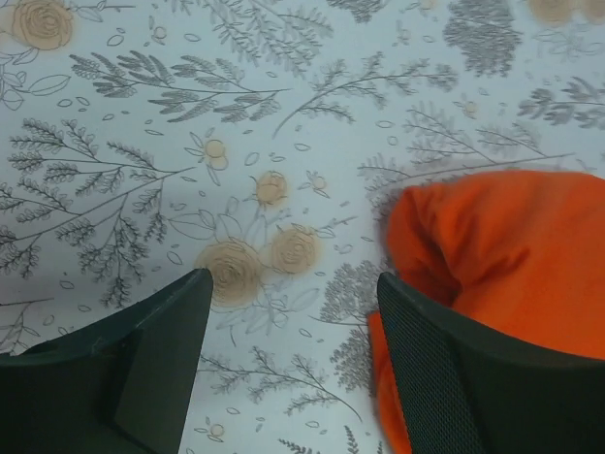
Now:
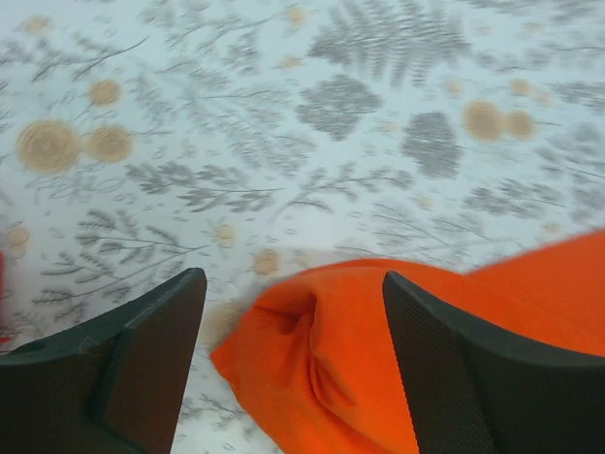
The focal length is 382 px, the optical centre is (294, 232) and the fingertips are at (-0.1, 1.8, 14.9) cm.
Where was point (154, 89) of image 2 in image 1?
out of view
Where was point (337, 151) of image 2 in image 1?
[362, 37]
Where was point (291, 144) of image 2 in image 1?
[300, 25]
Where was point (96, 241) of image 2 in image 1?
[39, 164]
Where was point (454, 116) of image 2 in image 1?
out of view
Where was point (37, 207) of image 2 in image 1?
out of view
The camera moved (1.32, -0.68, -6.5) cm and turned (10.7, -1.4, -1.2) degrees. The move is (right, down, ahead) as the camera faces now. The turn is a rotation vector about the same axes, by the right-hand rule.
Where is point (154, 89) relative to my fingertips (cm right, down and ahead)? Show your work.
In image 1: out of view, so can't triangulate
Estimated depth ≈ 28.4 cm
Right of the camera = (x − centre x) × depth / focal length = (154 − 294) × 28.4 / 382 = -10.4 cm
Down from the camera = (y − centre y) × depth / focal length = (89 − 232) × 28.4 / 382 = -10.6 cm
Offset = (right, down, depth) − fingertips = (-10.4, -10.6, 28.4) − (-0.1, 1.8, 14.9) = (-10.3, -12.4, 13.5) cm
Would closing now pinch that exact spot? no
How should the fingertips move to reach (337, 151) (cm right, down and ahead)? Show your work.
In image 1: (362, 37)
Lens distortion: small
Corrected for the turn = (362, 37) rotated by (-10.7, 1.4, 1.2) degrees = (370, 121)
Parallax in x = 370 − 337 = 33 px
Pixels from centre = 370 − 294 = 76 px
Depth = (focal length × move right − pixels from centre × move ahead) / parallax = (382 × 1.32 − 76 × (-6.5)) / 33 = (504.24 − (-494)) / 33 = 998.24 / 33 = 30.2 cm
Right of the camera = (x − centre x) × depth / focal length = (337 − 294) × 30.2 / 382 = 3.4 cm
Down from the camera = (y − centre y) × depth / focal length = (151 − 232) × 30.2 / 382 = -6.4 cm
Offset = (right, down, depth) − fingertips = (3.4, -6.4, 30.2) − (-0.1, 1.8, 14.9) = (3.5, -8.2, 15.3) cm
Would closing now pinch that exact spot? no
